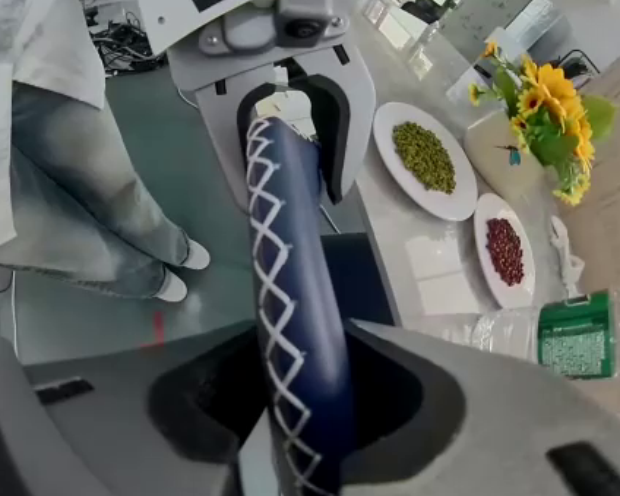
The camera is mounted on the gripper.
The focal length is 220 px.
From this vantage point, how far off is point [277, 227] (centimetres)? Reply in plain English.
Relative to the camera, point [277, 227] sits at a depth of 7.9 centimetres.

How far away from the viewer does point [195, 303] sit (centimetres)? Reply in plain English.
Seen from the camera, point [195, 303] lies at a depth of 81.5 centimetres.

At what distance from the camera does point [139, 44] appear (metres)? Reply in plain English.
The distance from the camera to point [139, 44] is 0.793 metres.

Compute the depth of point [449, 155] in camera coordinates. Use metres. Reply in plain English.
Point [449, 155] is at a depth of 0.229 metres.

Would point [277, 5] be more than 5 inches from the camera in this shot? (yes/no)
No

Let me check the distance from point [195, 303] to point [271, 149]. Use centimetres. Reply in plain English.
Going straight from point [195, 303] to point [271, 149] covers 88.7 centimetres.

